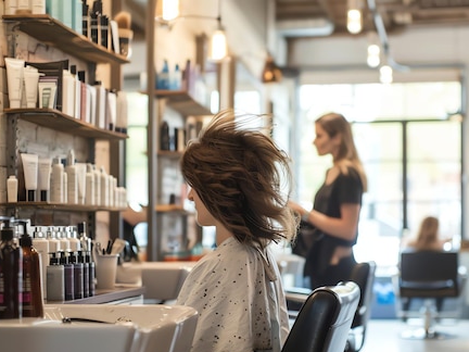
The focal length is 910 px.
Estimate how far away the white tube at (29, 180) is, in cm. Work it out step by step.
Opposite edges: (28, 153), (34, 201)
Real size ≈ 16.4 cm
Size in the image = √((34 - 28)² + (201 - 153)²) = 48 px
Distance from the camera = focal length · real size / size in the image = 910 · 16.4 / 48 = 310.9 cm
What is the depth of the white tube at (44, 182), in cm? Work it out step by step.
Opposite edges: (45, 158), (43, 201)
Real size ≈ 15.1 cm
Size in the image = √((45 - 43)² + (201 - 158)²) = 43 px
Distance from the camera = focal length · real size / size in the image = 910 · 15.1 / 43 = 319.6 cm
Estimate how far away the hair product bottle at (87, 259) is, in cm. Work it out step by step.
Opposite edges: (82, 222), (90, 296)
Real size ≈ 24.3 cm
Size in the image = √((90 - 82)² + (296 - 222)²) = 74 px
Distance from the camera = focal length · real size / size in the image = 910 · 24.3 / 74 = 298.8 cm
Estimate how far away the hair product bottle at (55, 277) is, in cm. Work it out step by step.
Opposite edges: (55, 252), (55, 302)
Real size ≈ 14.5 cm
Size in the image = 302 - 252 = 50 px
Distance from the camera = focal length · real size / size in the image = 910 · 14.5 / 50 = 263.9 cm
